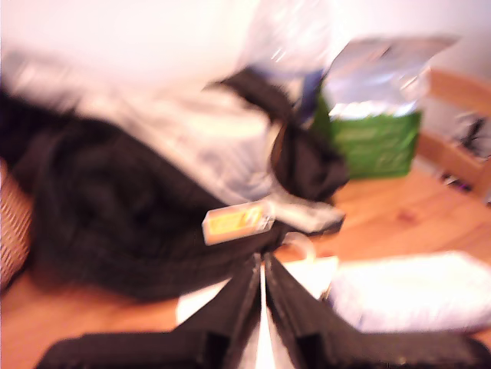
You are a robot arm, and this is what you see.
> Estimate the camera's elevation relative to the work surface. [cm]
around 32.7 cm
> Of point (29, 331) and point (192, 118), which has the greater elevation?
point (192, 118)
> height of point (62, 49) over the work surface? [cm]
around 20.9 cm
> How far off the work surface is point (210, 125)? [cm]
around 13.3 cm
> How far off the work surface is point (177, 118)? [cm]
around 14.4 cm
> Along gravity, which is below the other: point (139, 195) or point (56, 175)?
point (139, 195)
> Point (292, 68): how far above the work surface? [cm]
around 17.9 cm
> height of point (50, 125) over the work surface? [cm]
around 13.5 cm
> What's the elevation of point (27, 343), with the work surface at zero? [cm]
around 0.0 cm
